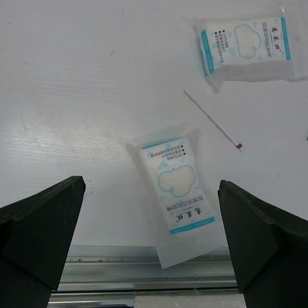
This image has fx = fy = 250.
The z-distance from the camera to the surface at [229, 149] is 0.372 m.
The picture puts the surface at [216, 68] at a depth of 0.344 m.
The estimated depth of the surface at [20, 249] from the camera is 0.083 m.
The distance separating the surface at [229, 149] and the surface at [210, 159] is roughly 0.034 m.
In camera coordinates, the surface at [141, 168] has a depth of 0.355 m.
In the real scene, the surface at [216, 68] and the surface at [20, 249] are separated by 0.326 m, point to point.
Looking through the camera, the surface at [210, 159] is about 0.368 m away.
